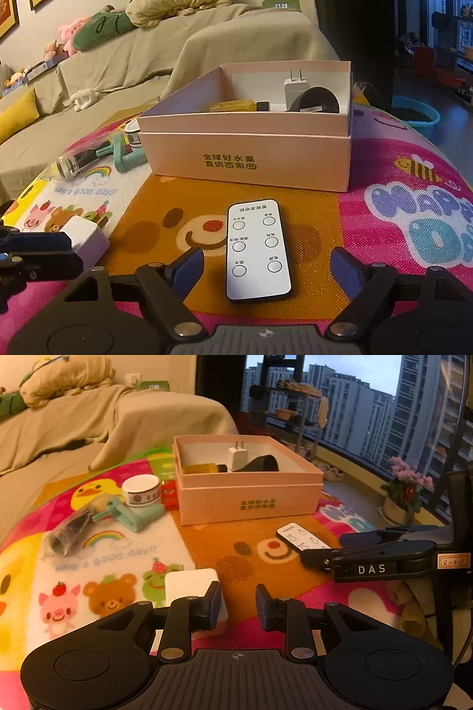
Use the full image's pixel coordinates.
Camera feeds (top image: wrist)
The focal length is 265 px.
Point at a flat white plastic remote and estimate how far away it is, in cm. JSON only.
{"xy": [257, 251], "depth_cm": 17.0}
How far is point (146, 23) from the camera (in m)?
0.924
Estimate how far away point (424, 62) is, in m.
2.158
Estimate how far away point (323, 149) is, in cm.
19.4
